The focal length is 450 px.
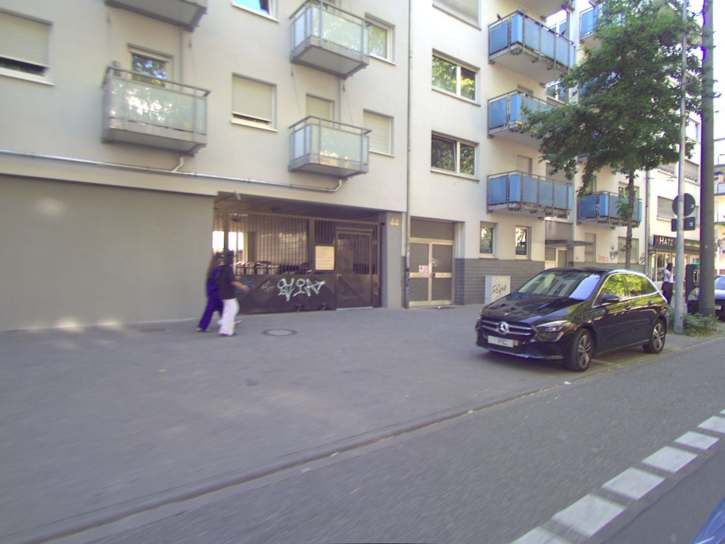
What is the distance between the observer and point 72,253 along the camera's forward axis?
9506 mm

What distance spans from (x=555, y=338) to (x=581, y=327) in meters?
0.57

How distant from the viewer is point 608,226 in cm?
2204

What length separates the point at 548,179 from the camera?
16676mm

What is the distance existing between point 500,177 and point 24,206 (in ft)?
45.4

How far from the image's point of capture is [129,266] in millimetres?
10093

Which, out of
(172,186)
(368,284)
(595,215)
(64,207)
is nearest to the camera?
(64,207)

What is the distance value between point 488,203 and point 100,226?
12.5 metres

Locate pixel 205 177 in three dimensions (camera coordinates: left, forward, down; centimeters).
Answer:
(366, 1070, -214)

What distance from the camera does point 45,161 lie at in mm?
9010

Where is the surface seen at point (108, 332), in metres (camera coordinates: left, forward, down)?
(4.85, 8.90, 1.11)

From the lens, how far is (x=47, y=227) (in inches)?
365

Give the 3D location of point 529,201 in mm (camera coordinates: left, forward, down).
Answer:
(-6778, 17806, -2708)

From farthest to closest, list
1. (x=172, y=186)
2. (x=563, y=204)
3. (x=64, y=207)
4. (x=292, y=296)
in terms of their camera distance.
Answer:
(x=563, y=204), (x=292, y=296), (x=172, y=186), (x=64, y=207)

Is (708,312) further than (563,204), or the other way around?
(563,204)

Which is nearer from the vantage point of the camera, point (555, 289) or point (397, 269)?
point (555, 289)

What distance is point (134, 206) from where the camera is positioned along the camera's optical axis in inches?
398

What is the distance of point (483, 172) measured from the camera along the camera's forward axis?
16.6 meters

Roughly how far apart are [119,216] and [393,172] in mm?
7554

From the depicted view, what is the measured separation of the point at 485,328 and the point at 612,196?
1580 cm

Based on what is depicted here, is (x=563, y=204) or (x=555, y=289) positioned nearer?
(x=555, y=289)

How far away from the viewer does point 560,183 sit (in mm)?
17106

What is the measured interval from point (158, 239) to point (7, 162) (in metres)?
2.90
